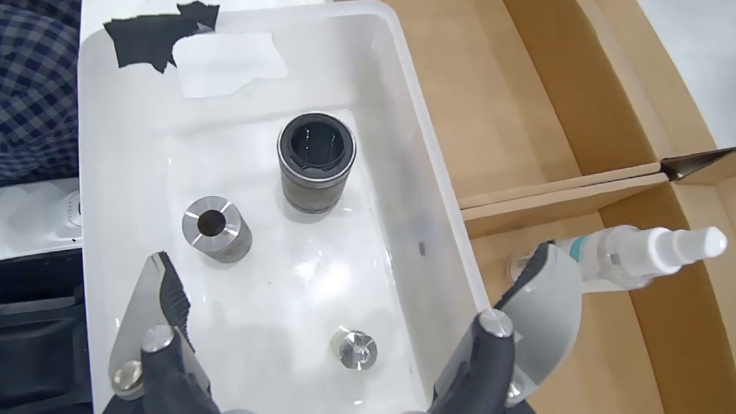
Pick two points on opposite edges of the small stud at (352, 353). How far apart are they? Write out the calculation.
Real size ≈ 2.5 cm
Endpoints: (349, 369), (358, 330)
Size in pixels = √((358 - 349)² + (369 - 330)²) = 40 px
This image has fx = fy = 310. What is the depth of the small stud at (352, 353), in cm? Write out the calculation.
Distance from the camera = focal length · real size / size in pixels = 310 · 2.5 / 40 = 19.4 cm
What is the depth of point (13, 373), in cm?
44.6
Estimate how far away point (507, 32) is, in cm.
32.8
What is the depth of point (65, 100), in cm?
37.2
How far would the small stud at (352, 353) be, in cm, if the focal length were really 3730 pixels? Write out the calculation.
Distance from the camera = focal length · real size / size in pixels = 3730 · 2.5 / 40 = 233.1 cm
